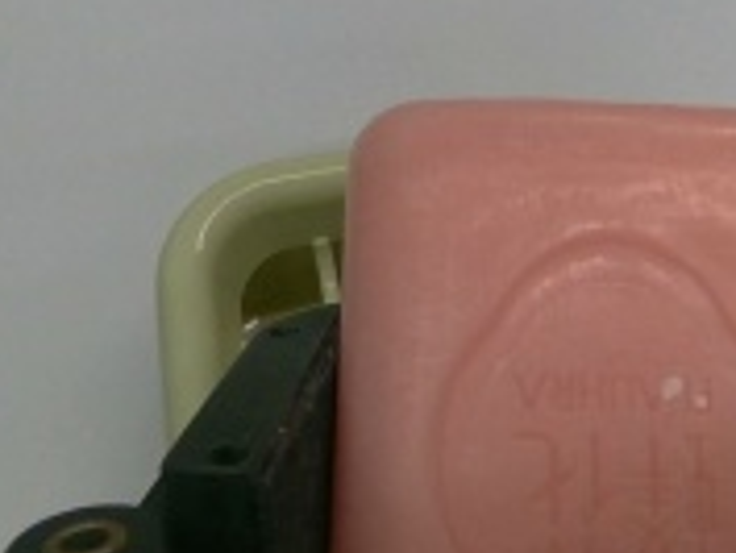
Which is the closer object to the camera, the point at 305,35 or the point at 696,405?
the point at 696,405

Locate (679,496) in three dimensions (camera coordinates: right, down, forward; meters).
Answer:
(0.025, 0.018, 0.069)

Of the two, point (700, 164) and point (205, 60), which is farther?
point (205, 60)

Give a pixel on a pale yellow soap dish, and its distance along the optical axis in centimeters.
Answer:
(239, 247), 14.6 centimeters

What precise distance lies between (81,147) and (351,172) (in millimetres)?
122

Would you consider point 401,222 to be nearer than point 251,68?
Yes

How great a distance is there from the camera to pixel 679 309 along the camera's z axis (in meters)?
0.072

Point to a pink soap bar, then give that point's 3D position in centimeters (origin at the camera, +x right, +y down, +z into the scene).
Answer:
(609,463), at (1.9, 1.5, 6.9)

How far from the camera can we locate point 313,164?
0.479ft

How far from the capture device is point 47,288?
0.177 meters

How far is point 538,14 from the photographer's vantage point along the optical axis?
0.197 m

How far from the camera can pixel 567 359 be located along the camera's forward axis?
0.072m

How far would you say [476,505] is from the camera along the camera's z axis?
0.070 meters

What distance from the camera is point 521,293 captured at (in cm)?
7.3

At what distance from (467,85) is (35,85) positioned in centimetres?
8.8

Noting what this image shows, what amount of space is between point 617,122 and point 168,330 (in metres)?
0.080

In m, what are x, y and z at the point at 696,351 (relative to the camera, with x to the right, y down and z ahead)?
(0.027, 0.006, 0.071)

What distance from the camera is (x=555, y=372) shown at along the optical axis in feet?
0.234

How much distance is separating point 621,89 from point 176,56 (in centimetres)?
9.4
